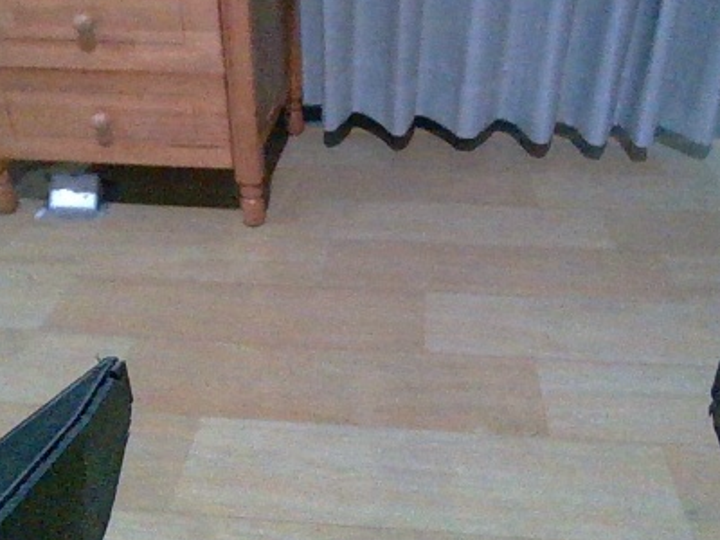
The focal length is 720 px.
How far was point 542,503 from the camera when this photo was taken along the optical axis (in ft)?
2.389

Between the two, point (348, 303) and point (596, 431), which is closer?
point (596, 431)

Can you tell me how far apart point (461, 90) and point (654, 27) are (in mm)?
300

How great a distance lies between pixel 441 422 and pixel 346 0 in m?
0.654

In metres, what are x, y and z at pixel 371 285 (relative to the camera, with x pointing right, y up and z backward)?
(0.017, -0.021, -1.030)

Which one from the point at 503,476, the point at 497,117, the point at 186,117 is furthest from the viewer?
the point at 497,117

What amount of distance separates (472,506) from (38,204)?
2.856 ft

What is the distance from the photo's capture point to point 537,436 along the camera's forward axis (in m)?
0.804

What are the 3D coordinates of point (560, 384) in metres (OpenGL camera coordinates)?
(0.241, -0.137, -0.870)

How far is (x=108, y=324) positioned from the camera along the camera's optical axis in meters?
0.948

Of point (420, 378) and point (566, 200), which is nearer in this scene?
point (420, 378)

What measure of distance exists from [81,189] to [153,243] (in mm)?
185

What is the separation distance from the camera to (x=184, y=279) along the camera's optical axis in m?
1.034

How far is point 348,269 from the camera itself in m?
1.063

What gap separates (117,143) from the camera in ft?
3.338

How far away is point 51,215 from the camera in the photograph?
116.7 centimetres

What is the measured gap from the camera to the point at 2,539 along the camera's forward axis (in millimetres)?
73

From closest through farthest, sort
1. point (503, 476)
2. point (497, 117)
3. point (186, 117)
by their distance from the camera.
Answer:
1. point (503, 476)
2. point (186, 117)
3. point (497, 117)

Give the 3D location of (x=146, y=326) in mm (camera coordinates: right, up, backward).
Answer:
(-280, -74, -947)

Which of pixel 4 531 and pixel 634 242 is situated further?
pixel 634 242

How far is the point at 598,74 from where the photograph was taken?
3.664 feet

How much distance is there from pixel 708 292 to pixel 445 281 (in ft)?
1.228

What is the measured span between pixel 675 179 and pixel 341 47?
643mm
